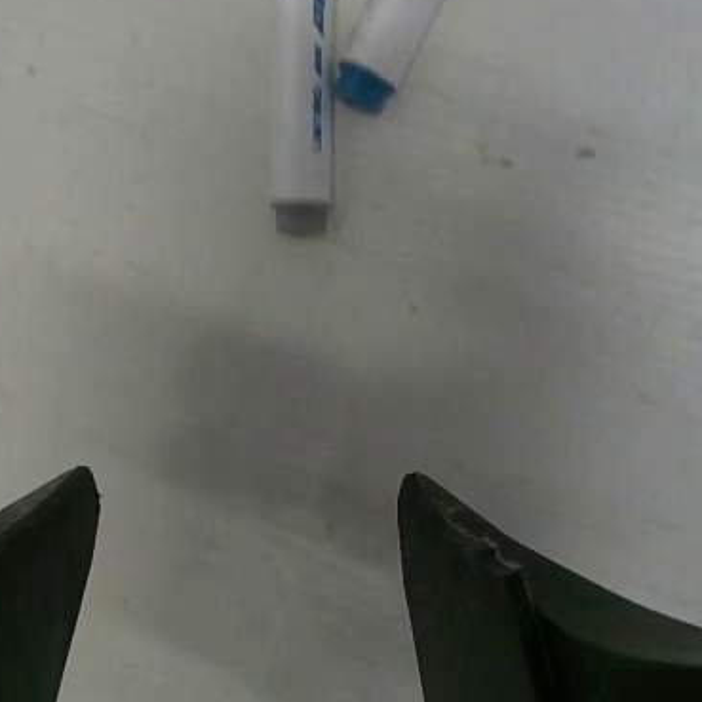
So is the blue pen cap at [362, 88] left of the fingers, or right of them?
Right
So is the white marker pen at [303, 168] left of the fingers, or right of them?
Right
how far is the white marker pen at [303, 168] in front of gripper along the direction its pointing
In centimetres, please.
6.0cm
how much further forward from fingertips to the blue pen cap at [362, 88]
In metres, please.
0.062m
